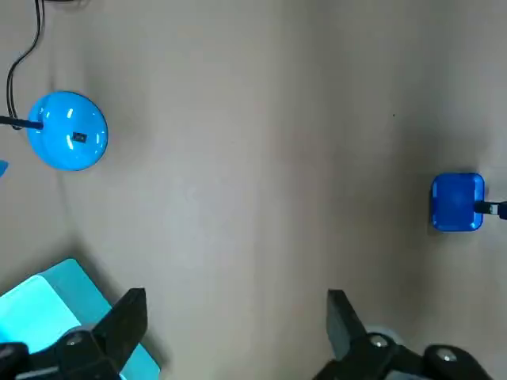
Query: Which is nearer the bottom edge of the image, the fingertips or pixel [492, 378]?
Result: Pixel [492, 378]
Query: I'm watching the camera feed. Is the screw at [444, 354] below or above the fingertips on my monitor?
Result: Below
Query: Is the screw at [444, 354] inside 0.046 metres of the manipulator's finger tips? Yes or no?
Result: No
